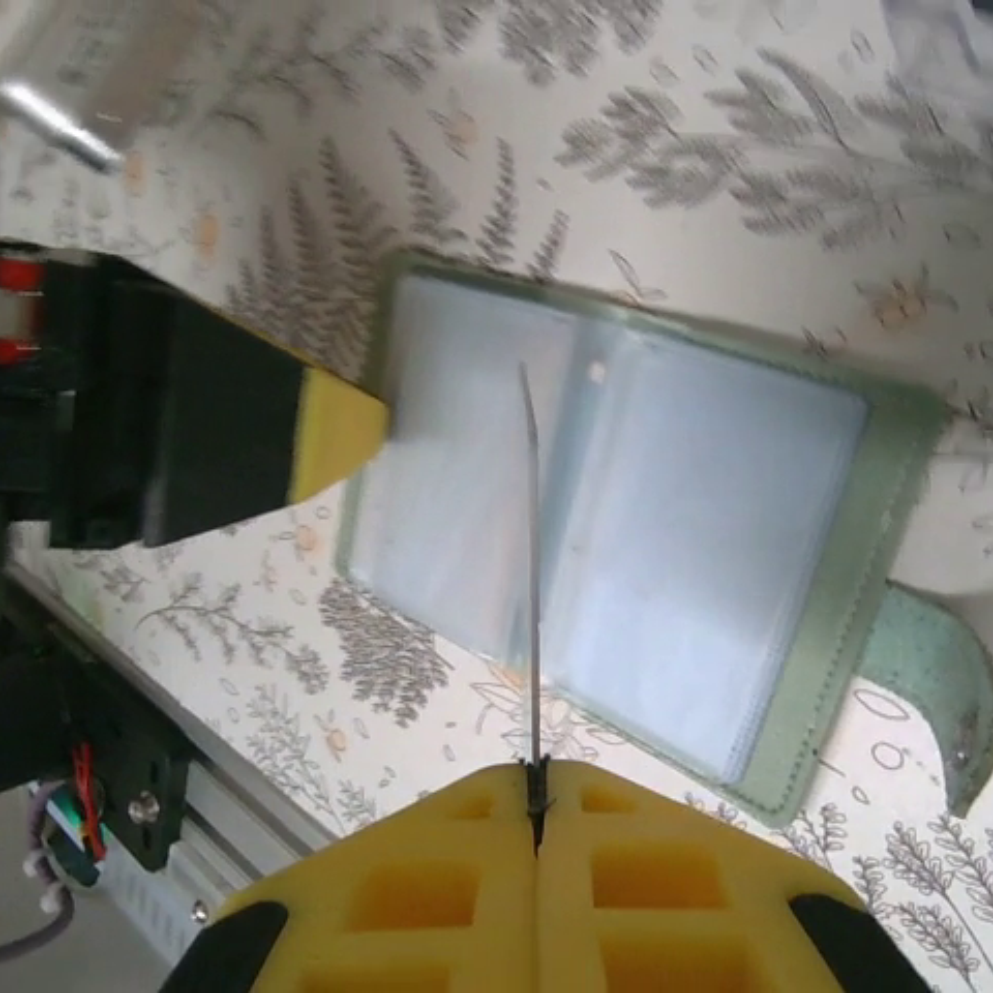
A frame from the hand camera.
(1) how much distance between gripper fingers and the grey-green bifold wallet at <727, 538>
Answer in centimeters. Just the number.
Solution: 10
